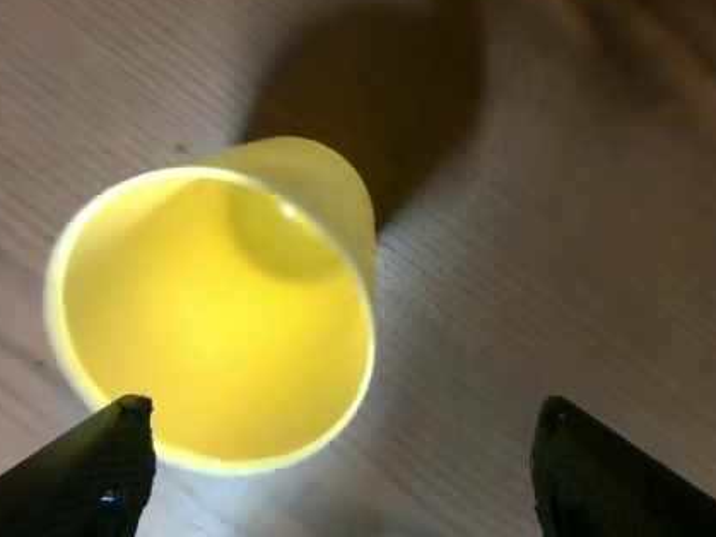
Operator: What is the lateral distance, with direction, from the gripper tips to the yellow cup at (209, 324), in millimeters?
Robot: left by 38 millimeters
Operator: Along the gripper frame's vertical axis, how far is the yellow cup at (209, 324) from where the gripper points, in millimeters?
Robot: down by 27 millimeters
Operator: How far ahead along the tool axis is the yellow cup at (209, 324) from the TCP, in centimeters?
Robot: 6.7 centimeters
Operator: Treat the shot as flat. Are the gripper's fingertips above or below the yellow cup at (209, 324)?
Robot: below
